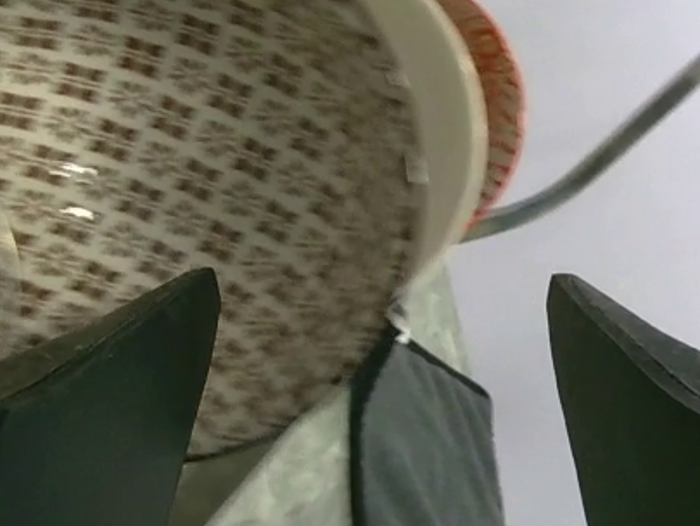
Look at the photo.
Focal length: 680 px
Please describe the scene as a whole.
A large, round, bowl-like item with a brown and cream pattern fills the upper left, with a cream rim and an orange patterned edge beside it. A thin metal rod extends towards the upper right over a pale surface, and a dark grey item with black edging lies below. Two dark gripper fingers enter from the left and right sides.
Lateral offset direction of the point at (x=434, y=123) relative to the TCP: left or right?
right
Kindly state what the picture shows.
The picture shows a close view of patterned, bowl-like dishware, a metal rod and a dark grey item, with two dark gripper fingers at the sides.
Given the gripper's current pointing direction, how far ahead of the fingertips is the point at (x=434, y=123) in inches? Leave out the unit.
2.4
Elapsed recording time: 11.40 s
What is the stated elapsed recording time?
The elapsed recording time is 11.40 s.
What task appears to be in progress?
The gripper appears to be positioned near some patterned dishware, but the exact task is not clear.
